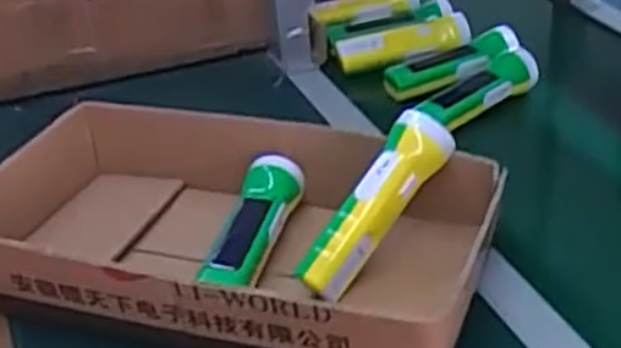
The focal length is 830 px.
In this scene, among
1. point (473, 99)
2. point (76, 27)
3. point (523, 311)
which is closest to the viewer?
point (523, 311)

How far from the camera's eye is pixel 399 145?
666 mm

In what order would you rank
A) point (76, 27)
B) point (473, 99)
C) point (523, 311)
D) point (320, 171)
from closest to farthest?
point (523, 311) < point (320, 171) < point (473, 99) < point (76, 27)

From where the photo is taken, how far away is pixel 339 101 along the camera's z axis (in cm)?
100.1

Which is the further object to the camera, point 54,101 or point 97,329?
point 54,101

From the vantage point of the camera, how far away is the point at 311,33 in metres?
1.071

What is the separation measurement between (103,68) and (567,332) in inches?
25.99

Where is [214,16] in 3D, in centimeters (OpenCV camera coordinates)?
(-11.5, -19.3, 104.4)

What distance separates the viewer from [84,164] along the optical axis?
856mm

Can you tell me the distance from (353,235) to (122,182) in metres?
0.299

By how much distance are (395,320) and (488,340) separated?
0.114 metres

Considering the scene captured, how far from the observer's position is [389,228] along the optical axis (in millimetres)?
699

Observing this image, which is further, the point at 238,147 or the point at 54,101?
the point at 54,101

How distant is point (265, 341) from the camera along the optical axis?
593 millimetres

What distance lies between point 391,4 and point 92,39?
1.298ft

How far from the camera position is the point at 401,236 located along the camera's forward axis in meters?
0.718

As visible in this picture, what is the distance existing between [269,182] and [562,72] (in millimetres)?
666

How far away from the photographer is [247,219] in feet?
2.426

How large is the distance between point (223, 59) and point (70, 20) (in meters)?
0.182

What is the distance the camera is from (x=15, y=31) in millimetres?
1007

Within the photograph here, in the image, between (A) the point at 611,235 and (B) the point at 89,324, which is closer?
(B) the point at 89,324

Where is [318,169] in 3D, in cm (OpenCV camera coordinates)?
(0.8, -0.4, 77.5)

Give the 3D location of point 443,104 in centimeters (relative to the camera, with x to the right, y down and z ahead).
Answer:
(14.4, -7.6, 88.9)
